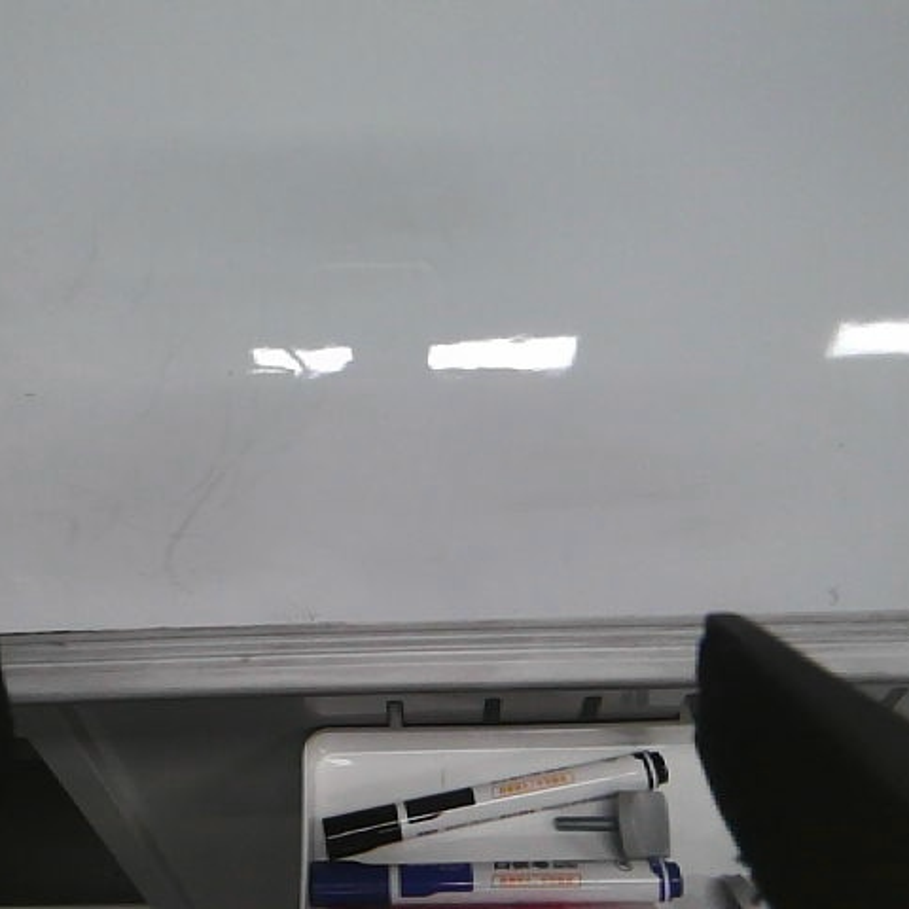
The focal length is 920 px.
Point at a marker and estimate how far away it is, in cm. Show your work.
Location: (639, 771)
Opposite edges: (326, 839), (664, 764)
Size in the image = √((664 − 326)² + (839 − 764)²) = 346 px
Real size ≈ 14.2 cm
Depth = focal length × real size ÷ size in the image = 920 × 14.2 ÷ 346 = 37.8 cm
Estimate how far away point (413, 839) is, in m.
0.376
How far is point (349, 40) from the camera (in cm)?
23.5
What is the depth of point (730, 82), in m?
0.233
